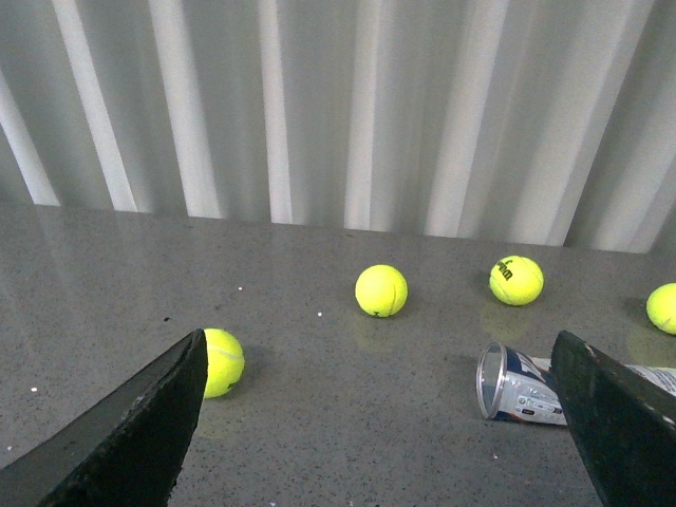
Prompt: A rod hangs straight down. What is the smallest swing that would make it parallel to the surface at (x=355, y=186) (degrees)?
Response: 3 degrees

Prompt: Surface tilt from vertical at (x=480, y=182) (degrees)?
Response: 1 degree

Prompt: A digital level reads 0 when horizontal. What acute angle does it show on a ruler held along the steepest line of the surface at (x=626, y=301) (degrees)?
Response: 0 degrees

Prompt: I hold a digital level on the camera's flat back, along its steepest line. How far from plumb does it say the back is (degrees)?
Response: 31 degrees

